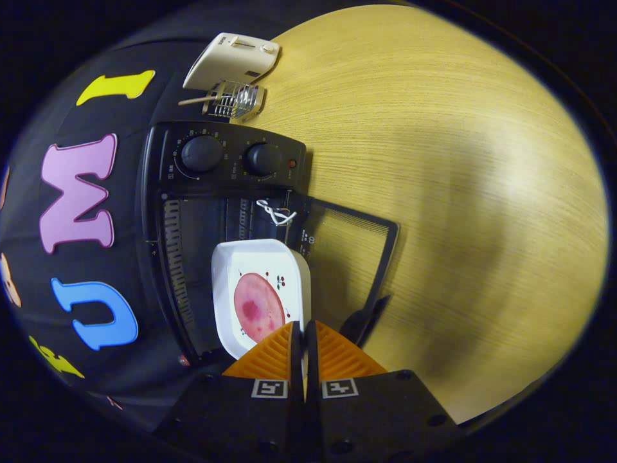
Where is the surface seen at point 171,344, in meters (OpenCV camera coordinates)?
(-0.536, 0.507, 0.551)

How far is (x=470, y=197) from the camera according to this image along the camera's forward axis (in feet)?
0.42

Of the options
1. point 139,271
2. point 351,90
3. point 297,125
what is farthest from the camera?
point 139,271

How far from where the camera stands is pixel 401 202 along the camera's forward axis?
0.576ft

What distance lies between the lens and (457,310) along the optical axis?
0.443 ft

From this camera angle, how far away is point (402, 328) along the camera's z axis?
176 millimetres

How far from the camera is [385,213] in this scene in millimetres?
188

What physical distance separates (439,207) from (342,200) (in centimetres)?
10.5

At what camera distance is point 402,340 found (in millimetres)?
174

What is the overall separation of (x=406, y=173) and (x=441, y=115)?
0.08m

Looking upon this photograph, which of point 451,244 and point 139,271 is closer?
point 451,244

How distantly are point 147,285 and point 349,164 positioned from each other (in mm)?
713

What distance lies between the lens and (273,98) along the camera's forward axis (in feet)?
0.99

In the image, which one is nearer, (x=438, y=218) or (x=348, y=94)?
(x=438, y=218)

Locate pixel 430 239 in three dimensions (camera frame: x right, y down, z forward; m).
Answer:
(0.105, 0.007, 0.157)

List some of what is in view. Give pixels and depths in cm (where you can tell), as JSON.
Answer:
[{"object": "wooden table", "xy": [455, 193], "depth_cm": 13.8}, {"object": "white cord", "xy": [275, 216]}, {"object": "white dish", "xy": [259, 292]}, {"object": "black toaster oven", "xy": [223, 212]}, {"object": "white toaster", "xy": [233, 61]}, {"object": "small wire rack", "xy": [233, 101]}]

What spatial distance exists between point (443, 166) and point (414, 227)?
0.07m

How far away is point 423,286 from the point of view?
0.16 m
